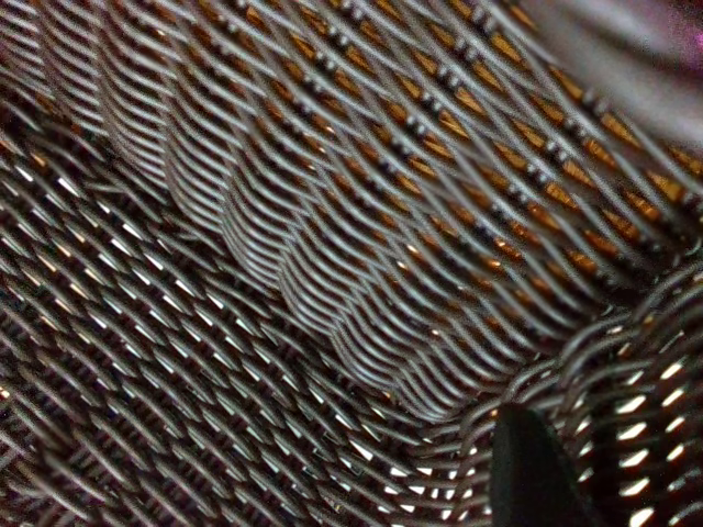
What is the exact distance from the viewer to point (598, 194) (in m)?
0.154

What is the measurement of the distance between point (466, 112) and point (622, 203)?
0.041 meters

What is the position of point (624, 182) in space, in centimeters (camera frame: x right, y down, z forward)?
(6.3, -1.9, 15.1)

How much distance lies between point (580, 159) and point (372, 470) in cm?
11.6

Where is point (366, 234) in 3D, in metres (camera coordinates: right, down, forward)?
(0.006, -0.010, 0.192)

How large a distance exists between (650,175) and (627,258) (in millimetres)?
20

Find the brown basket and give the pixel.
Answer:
(516,109)

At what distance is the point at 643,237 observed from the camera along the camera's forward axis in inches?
6.08

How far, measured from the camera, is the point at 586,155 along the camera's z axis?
0.152 metres

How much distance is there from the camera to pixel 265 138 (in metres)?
0.195

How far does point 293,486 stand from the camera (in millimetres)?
212

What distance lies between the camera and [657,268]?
0.155 meters

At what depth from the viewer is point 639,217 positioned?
0.153m

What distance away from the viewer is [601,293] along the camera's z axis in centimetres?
16.2
